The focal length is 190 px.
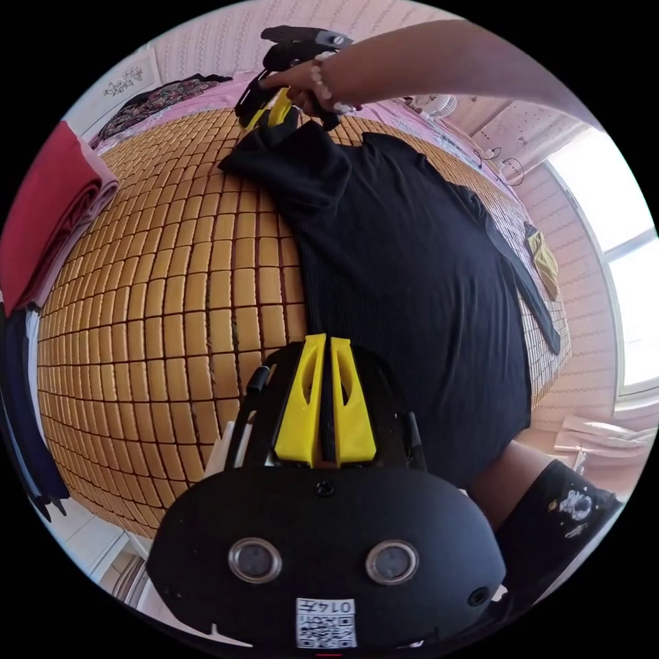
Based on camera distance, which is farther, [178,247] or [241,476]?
[178,247]

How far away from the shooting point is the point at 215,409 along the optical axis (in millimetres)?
142

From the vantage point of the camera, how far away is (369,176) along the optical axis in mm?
237

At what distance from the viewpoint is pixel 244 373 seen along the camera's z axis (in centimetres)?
15.5

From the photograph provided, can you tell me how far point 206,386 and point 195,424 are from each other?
0.04 meters

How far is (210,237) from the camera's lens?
16.3 centimetres

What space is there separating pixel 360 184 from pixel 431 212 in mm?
125

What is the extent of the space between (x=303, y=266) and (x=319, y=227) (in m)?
0.05

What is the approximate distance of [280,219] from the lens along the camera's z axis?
187 millimetres

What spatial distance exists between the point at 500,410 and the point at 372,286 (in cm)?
28.0

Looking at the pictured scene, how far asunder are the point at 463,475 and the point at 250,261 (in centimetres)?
37.4

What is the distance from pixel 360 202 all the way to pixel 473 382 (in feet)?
0.93

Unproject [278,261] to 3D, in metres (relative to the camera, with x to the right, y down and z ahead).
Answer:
(-0.055, -0.073, 0.178)

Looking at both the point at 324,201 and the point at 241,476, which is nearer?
the point at 241,476

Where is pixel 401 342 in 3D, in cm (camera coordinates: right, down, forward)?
(7.1, 0.7, 19.4)

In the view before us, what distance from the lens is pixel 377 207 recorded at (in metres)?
0.22

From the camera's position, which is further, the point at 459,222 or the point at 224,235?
the point at 459,222

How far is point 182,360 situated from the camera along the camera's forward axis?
14.1 centimetres

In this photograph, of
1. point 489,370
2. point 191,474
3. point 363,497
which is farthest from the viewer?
point 489,370

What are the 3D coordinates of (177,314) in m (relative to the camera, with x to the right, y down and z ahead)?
(-0.145, -0.019, 0.144)

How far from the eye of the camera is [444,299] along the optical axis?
0.22m

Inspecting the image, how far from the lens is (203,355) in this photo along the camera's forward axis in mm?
147

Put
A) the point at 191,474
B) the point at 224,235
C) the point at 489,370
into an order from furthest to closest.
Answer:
the point at 489,370, the point at 224,235, the point at 191,474
